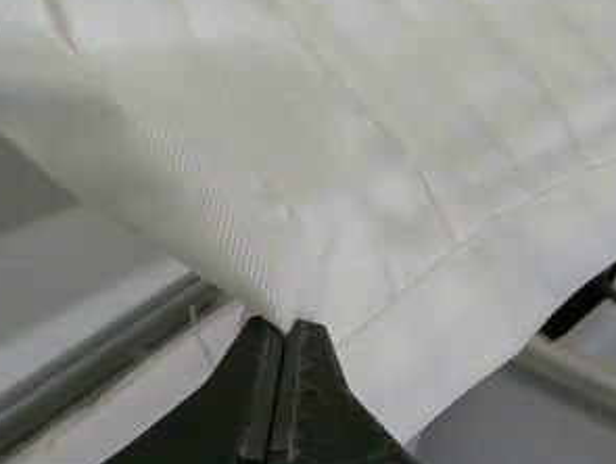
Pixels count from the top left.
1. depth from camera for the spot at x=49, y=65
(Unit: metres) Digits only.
0.156
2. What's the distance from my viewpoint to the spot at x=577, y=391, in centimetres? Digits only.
90.6
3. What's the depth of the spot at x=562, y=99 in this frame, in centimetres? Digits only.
28.8
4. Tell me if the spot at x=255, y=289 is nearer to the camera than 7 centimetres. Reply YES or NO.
NO
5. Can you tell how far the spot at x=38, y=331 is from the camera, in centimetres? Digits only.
28.8
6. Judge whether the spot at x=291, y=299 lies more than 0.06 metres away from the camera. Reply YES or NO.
YES
